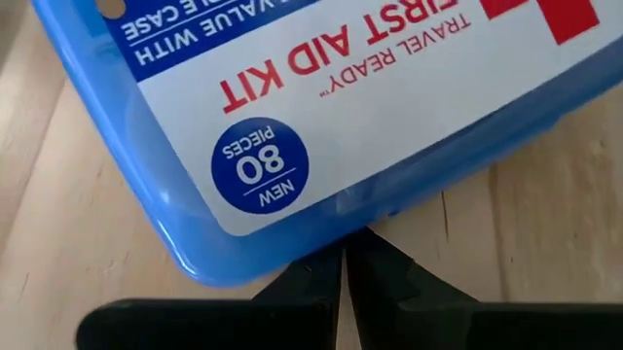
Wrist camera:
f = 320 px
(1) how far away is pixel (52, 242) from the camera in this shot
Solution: 111 mm
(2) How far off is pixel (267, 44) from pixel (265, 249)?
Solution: 47 mm
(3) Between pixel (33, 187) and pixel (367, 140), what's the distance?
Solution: 126 mm
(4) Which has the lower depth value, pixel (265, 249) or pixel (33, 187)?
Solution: Pixel (265, 249)
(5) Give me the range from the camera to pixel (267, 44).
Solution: 71 mm
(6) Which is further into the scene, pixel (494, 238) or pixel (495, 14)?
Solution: Pixel (494, 238)
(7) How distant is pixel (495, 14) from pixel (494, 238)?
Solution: 74 mm
